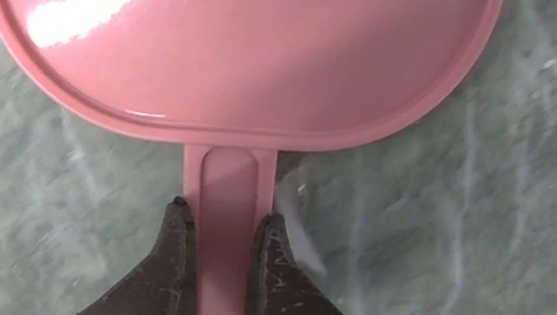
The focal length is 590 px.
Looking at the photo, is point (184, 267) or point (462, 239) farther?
point (462, 239)

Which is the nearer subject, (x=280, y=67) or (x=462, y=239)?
(x=280, y=67)

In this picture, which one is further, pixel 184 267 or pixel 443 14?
pixel 443 14

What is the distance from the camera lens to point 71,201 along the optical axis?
153mm

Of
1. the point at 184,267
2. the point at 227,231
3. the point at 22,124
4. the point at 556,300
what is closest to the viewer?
the point at 184,267

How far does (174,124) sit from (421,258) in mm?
77

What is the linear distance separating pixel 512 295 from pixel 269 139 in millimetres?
85

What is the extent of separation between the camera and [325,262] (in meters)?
0.162

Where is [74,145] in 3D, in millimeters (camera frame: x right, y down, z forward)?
(-52, -3, 149)

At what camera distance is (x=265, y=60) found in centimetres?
13.6

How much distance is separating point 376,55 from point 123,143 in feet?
0.218

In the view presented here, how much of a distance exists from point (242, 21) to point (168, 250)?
0.179 ft

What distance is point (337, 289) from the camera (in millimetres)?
164

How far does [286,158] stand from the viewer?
15.3 cm

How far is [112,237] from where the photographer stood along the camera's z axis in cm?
15.6

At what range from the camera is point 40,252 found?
157 mm

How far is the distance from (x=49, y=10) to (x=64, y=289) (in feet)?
0.249

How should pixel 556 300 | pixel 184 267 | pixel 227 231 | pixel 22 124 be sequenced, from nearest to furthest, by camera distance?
1. pixel 184 267
2. pixel 227 231
3. pixel 22 124
4. pixel 556 300

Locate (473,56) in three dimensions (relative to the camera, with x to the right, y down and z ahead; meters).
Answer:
(0.045, -0.023, 0.136)

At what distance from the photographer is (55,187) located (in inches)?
5.97

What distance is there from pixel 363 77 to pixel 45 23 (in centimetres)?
7.4

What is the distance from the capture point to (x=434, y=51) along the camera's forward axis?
0.448 feet

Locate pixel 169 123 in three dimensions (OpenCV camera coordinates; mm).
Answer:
(-26, -8, 139)
